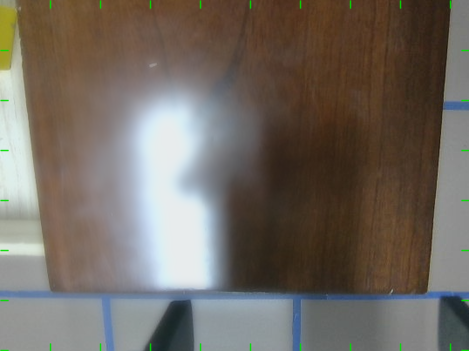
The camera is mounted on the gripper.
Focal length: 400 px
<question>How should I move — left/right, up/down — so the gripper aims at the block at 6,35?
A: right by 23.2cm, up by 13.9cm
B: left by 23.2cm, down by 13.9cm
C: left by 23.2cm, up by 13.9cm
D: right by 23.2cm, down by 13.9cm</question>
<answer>C: left by 23.2cm, up by 13.9cm</answer>
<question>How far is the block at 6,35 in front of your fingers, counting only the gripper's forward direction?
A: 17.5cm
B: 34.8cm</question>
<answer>A: 17.5cm</answer>
